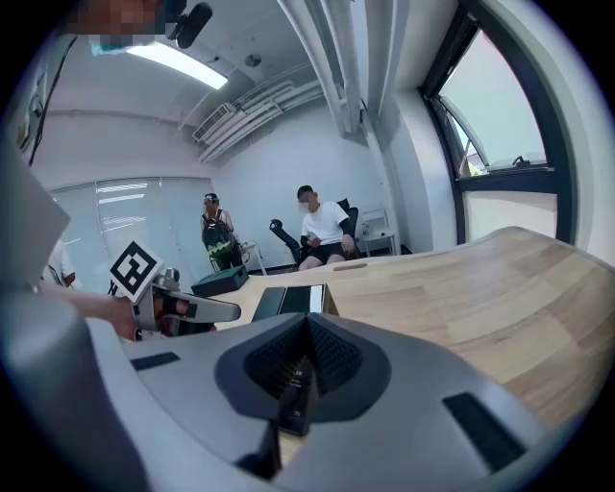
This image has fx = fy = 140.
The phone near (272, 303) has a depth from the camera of 0.2 meters.
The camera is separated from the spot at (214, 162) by 2.8 meters.
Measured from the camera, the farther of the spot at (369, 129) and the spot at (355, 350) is the spot at (369, 129).
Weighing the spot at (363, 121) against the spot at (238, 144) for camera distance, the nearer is the spot at (363, 121).
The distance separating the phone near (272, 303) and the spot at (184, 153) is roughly 3.6 meters.
